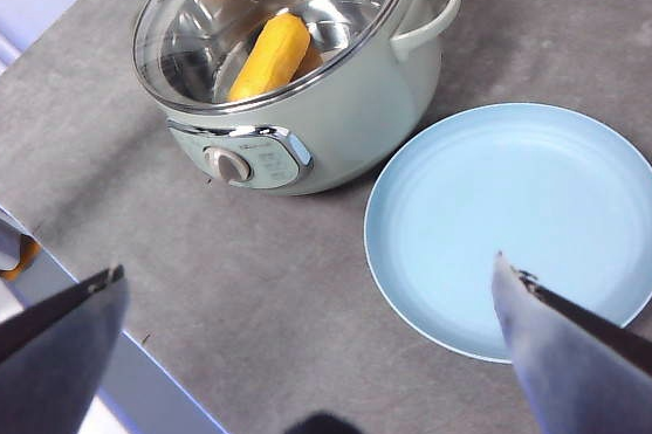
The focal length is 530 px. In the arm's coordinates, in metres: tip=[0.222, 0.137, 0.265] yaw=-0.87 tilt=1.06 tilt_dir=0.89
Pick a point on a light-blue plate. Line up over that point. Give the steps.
Light-blue plate: at (537, 184)
Where the gripper would land: below the picture
Offset right in the picture ≈ 0.099 m
Offset up in the picture ≈ 0.177 m
Picture right, in the arm's axes = (cos(yaw), sin(yaw)) = (cos(-0.87), sin(-0.87)) = (0.645, -0.764)
Picture up, in the arm's axes = (-sin(yaw), cos(yaw)) = (0.764, 0.645)
Move = offset right × picture right + offset up × picture up = 0.099 × (0.645, -0.764) + 0.177 × (0.764, 0.645) = (0.199, 0.039) m
Goal = tip + move = (0.222, 0.137) + (0.199, 0.039) = (0.421, 0.176) m
Distance to move = √(0.199² + 0.039²) = 0.203 m
Lined up before moving (within 0.02 m)? 0.203 ≥ 0.02, so no
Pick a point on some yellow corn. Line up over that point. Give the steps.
Yellow corn: at (280, 47)
Where the gripper would land: below the picture
Offset right in the picture ≈ -0.084 m
Offset up in the picture ≈ 0.312 m
Picture right, in the arm's axes = (cos(yaw), sin(yaw)) = (cos(-0.87), sin(-0.87)) = (0.645, -0.764)
Picture up, in the arm's axes = (-sin(yaw), cos(yaw)) = (0.764, 0.645)
Move = offset right × picture right + offset up × picture up = -0.084 × (0.645, -0.764) + 0.312 × (0.764, 0.645) = (0.184, 0.265) m
Goal = tip + move = (0.222, 0.137) + (0.184, 0.265) = (0.406, 0.402) m
Distance to move = √(0.184² + 0.265²) = 0.323 m
Lined up before moving (within 0.02 m)? 0.323 ≥ 0.02, so no
